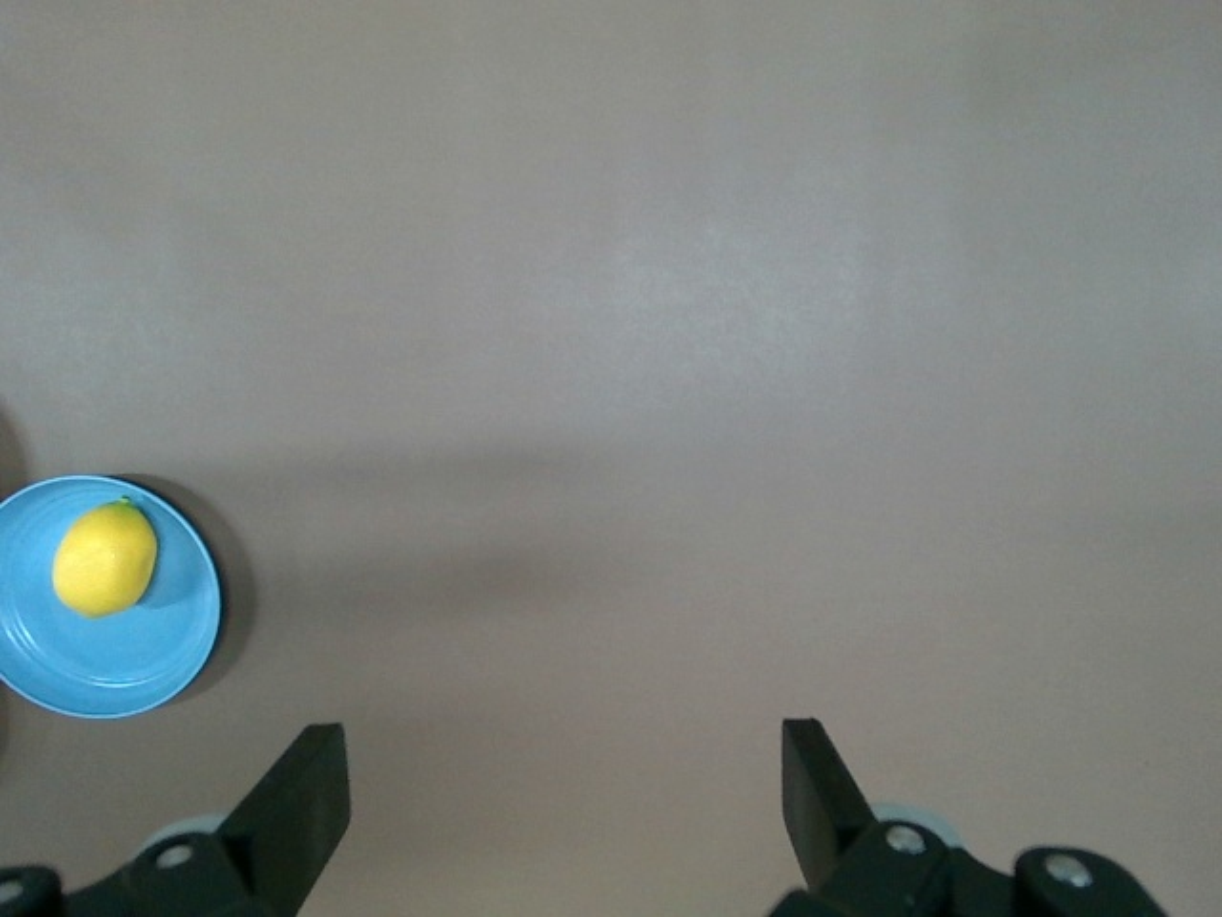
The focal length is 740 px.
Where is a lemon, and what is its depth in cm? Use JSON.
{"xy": [107, 549], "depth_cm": 54.4}
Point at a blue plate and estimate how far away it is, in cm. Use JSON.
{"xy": [121, 663], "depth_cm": 60.2}
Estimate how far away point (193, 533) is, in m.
0.575
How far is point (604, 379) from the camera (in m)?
0.594
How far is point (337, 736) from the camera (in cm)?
14.6
